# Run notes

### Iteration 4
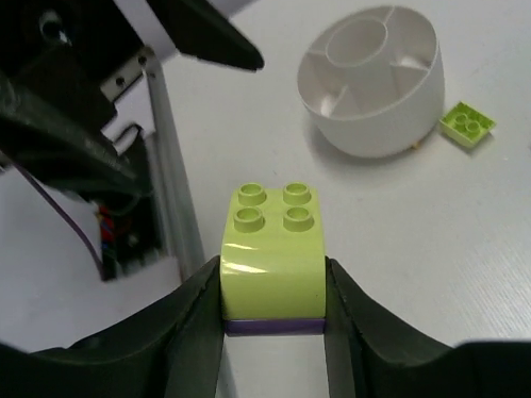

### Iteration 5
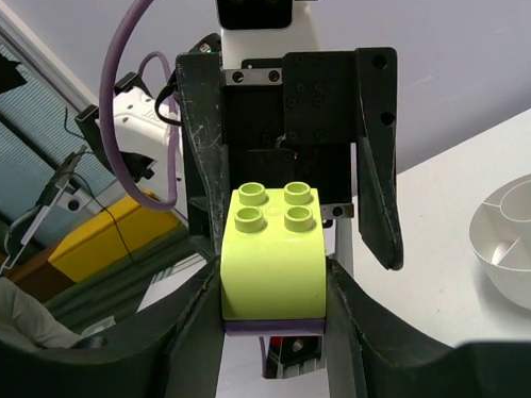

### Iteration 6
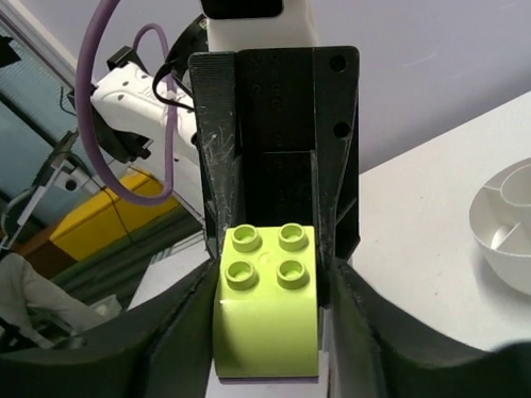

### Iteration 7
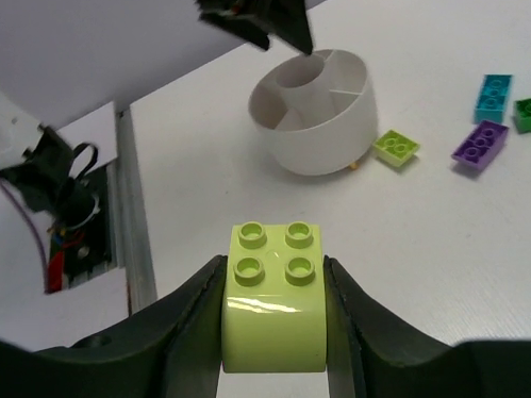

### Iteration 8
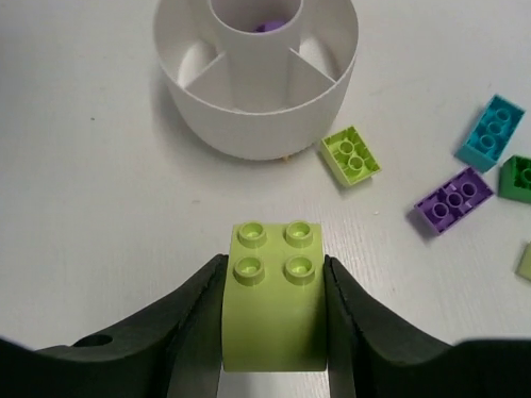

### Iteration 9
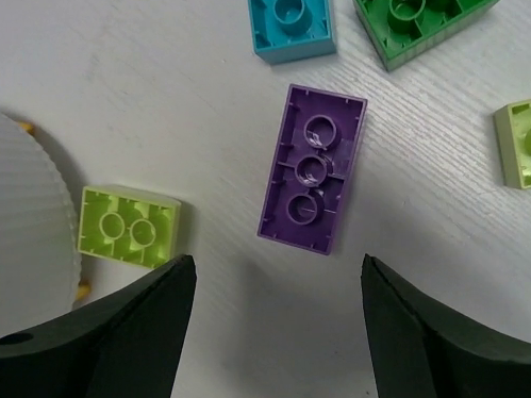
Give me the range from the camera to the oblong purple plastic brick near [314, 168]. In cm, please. Approximately 17.2 cm.
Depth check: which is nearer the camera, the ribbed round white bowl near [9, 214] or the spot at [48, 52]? The ribbed round white bowl near [9, 214].
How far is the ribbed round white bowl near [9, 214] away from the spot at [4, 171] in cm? Approximately 1.8 cm.
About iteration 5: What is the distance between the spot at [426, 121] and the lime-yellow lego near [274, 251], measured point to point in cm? Approximately 75.6 cm.
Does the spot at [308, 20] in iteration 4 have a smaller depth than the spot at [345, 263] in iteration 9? No.
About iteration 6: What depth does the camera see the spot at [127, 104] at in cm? Approximately 45.4 cm.
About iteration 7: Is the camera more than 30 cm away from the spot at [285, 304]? No.
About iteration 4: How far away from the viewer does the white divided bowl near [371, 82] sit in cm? Approximately 40.3 cm.
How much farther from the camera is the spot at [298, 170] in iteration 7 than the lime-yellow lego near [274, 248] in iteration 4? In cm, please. 37.7 cm.
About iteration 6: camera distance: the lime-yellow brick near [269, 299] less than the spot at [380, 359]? No.
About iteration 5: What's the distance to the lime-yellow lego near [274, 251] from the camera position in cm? Approximately 12.6 cm.
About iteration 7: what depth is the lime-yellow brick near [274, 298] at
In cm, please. Approximately 12.5 cm.
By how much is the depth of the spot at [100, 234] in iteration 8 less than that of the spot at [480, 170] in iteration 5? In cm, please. 32.5 cm.
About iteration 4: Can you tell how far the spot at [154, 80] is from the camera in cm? Approximately 76.6 cm.
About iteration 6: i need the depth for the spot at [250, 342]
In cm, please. Approximately 12.5 cm.
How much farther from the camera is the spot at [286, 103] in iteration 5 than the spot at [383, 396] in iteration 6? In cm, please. 16.6 cm.
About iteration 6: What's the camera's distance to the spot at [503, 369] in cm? Approximately 3.4 cm.
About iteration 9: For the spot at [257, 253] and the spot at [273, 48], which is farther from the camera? The spot at [257, 253].
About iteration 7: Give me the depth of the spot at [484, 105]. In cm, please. Approximately 48.5 cm.
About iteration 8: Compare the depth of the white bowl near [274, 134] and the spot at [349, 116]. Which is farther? The spot at [349, 116].
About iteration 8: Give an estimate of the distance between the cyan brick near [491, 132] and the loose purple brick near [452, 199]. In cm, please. Approximately 7.3 cm.
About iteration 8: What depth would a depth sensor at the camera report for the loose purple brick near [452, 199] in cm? Approximately 34.0 cm.
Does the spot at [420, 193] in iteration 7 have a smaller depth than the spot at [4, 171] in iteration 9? No.
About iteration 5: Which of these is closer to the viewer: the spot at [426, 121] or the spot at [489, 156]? The spot at [489, 156].
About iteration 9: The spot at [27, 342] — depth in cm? Approximately 7.6 cm.
